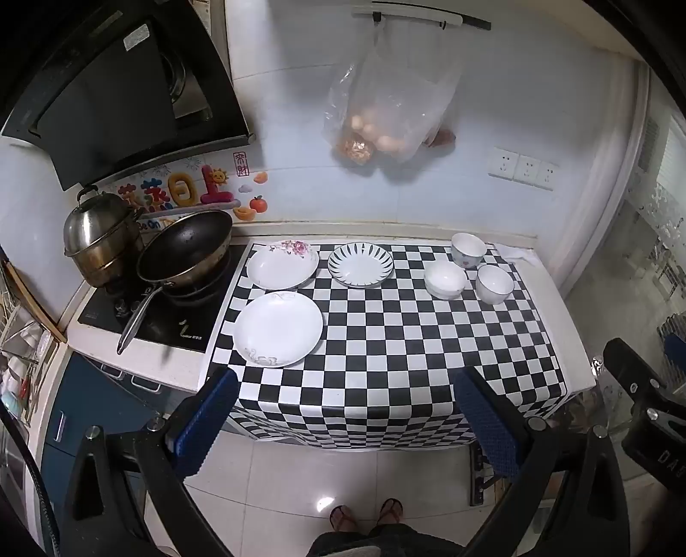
distance camera the point at (197, 251)
Measure in inches.
Answer:
26.0 inches
What's the distance to the wok at (185, 251) from the camera position (inches)? Answer N/A if you can't see it.
Answer:
25.6 inches
Where in the image do you see the large white plate, and how far from the camera (in inches)? Answer N/A if you can't see it.
Answer:
(278, 328), 21.3 inches
Point to a checkered cloth, then give the depth in inches. Answer N/A if you can't see it.
Answer:
(407, 351), 19.7 inches
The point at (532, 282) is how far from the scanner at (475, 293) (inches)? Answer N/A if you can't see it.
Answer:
N/A
Can you see whether the flower-print plate at (282, 266) or the point at (500, 412) is farther from the camera? Answer N/A if you can't see it.
Answer:
the flower-print plate at (282, 266)
